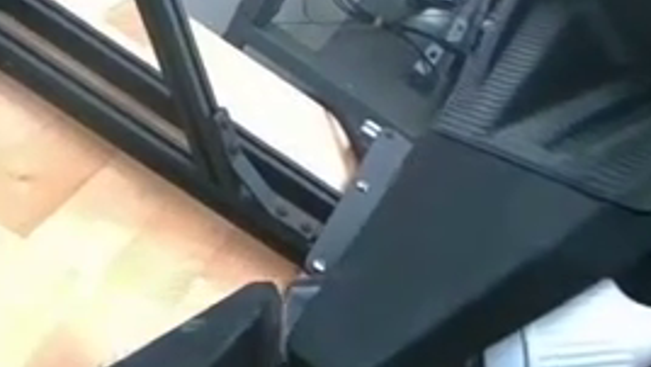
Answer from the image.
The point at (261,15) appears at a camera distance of 2108 mm.
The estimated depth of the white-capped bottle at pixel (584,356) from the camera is 88 mm.
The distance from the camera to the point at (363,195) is 617 mm.
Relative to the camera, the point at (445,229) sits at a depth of 91 mm.
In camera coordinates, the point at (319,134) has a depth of 688 mm.
